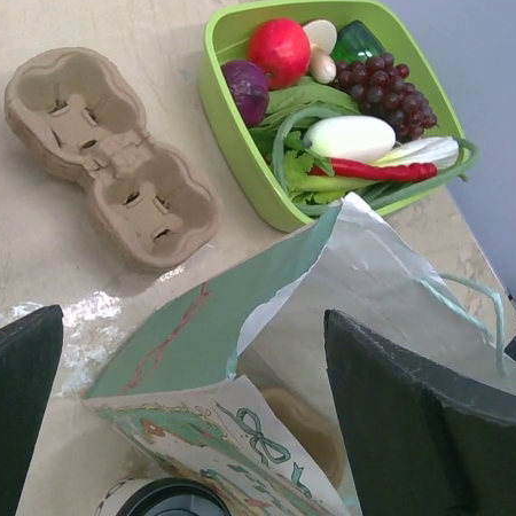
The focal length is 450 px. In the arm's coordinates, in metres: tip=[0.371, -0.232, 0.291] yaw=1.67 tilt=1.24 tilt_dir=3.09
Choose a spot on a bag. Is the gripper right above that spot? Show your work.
Bag: pixel (171, 392)
Going straight down, the gripper lands at: (74, 379)
Gap right in the image ≈ 0.017 m
Gap up in the image ≈ -0.020 m
Image right, in the arm's axes = (cos(yaw), sin(yaw)) = (cos(1.67), sin(1.67)) = (-0.099, 0.995)
Image up, in the arm's axes = (-sin(yaw), cos(yaw)) = (-0.995, -0.099)
Move = gap right × image right + gap up × image up = 0.017 × (-0.099, 0.995) + (-0.020) × (-0.995, -0.099) = (0.018, 0.019) m
Goal = tip + move = (0.371, -0.232) + (0.018, 0.019) = (0.389, -0.213) m
Distance to move = √(0.018² + 0.019²) = 0.026 m
Lined up (within 0.02 m)? 0.026 ≥ 0.02, so no
